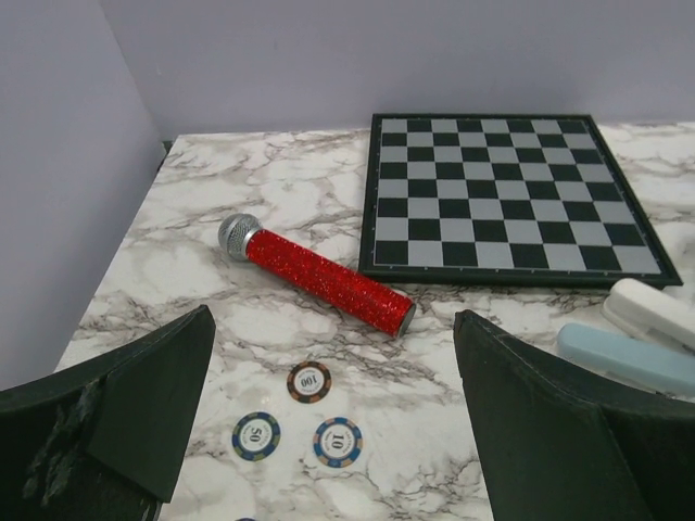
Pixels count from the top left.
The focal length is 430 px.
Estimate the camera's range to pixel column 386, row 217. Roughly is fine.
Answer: 49 centimetres
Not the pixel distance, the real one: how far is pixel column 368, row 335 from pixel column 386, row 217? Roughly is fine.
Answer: 15 centimetres
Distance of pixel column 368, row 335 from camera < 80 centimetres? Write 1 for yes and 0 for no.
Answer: 1
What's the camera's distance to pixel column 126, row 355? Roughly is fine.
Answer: 10 centimetres
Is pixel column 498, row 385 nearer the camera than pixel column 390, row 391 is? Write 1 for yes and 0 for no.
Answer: 1
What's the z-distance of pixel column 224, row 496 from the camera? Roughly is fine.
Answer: 32 centimetres
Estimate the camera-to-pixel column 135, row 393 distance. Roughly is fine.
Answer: 10 centimetres
